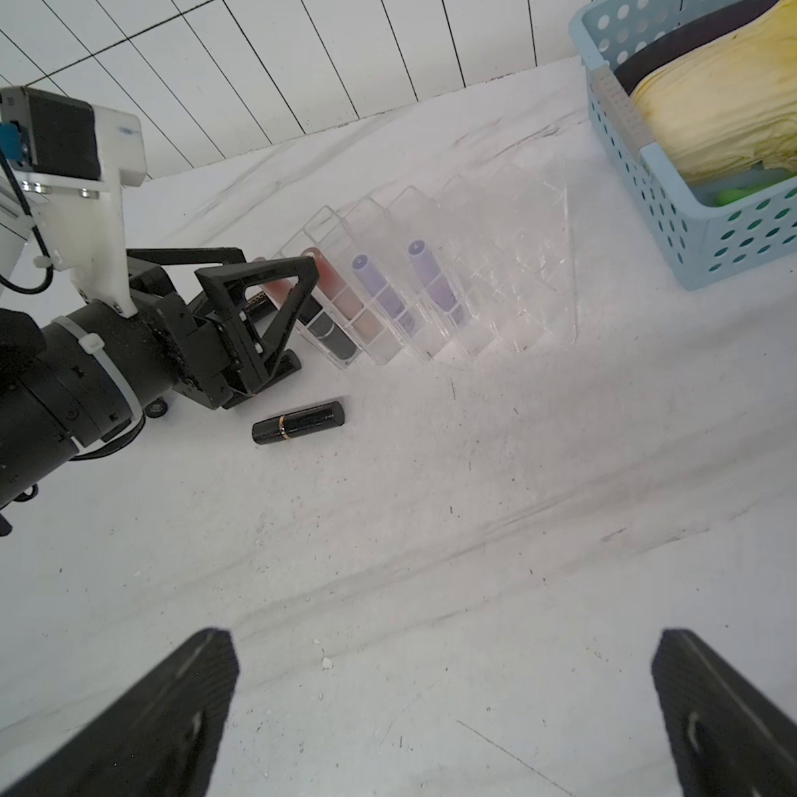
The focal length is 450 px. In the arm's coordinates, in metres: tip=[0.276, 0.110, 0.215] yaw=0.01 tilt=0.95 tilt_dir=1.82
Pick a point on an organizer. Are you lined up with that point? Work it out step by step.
Organizer: pixel (791, 214)
Spot straight below the gripper: (550, 639)
Error right in the picture ≈ 0.166 m
Error up in the picture ≈ 0.210 m
Picture right, in the arm's axes = (cos(yaw), sin(yaw)) = (cos(0.01), sin(0.01)) = (1.000, 0.010)
Picture up, in the arm's axes = (-sin(yaw), cos(yaw)) = (-0.010, 1.000)
Move = error right × picture right + error up × picture up = 0.166 × (1.000, 0.010) + 0.210 × (-0.010, 1.000) = (0.164, 0.212) m
Goal = tip + move = (0.276, 0.110) + (0.164, 0.212) = (0.440, 0.322) m
Distance to move = √(0.164² + 0.212²) = 0.268 m
Lined up (within 0.02 m)? 0.268 ≥ 0.02, so no
